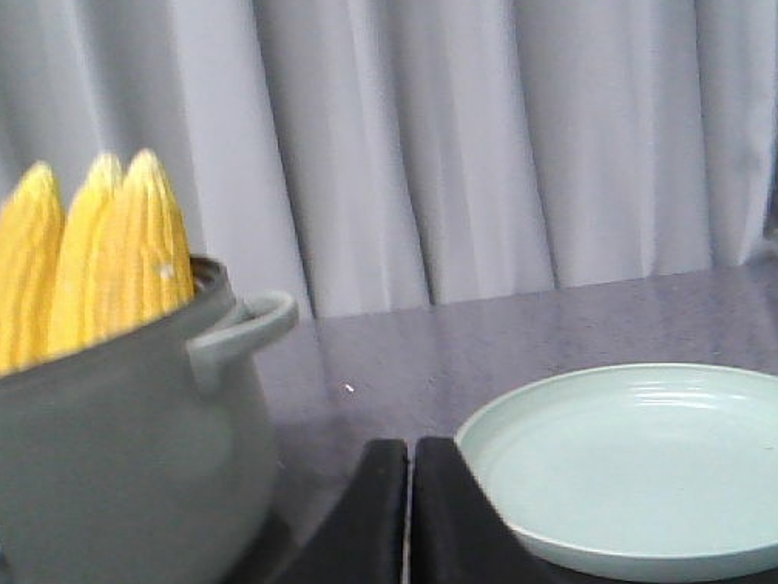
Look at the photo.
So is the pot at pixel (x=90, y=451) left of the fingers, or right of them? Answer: left
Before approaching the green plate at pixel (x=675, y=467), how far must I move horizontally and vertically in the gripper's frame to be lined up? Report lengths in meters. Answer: 0.136 meters to the right, 0.147 meters down
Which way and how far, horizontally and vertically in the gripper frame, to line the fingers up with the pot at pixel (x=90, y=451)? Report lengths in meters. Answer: 0.120 meters to the left, 0.085 meters down
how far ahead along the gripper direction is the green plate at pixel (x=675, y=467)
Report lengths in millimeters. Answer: 235 millimeters
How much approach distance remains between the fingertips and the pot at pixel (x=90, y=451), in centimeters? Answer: 15.2 centimeters
